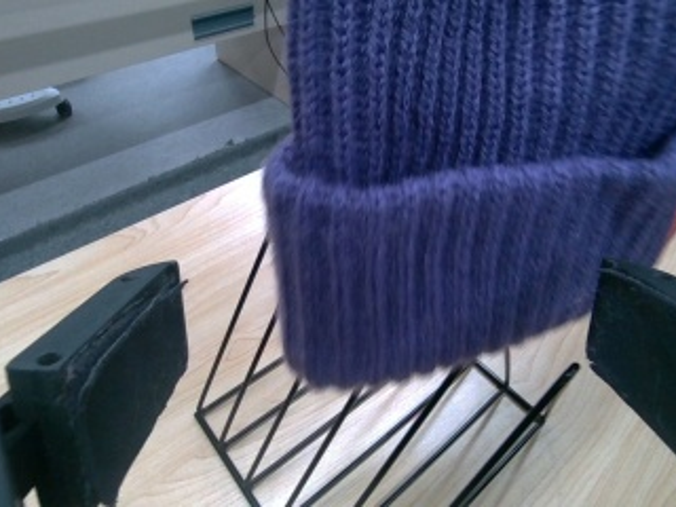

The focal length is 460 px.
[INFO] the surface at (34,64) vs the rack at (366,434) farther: the surface at (34,64)
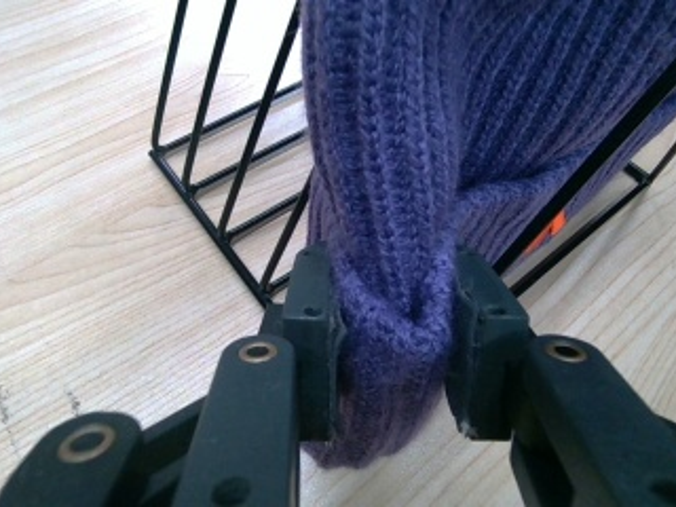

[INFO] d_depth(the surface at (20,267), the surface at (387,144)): 12 cm
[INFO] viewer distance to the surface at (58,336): 18 cm
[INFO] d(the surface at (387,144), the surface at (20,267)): 19 cm
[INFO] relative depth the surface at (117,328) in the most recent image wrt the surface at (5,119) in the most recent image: -5 cm
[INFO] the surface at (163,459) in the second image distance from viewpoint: 6 cm
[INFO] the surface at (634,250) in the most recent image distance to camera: 21 cm
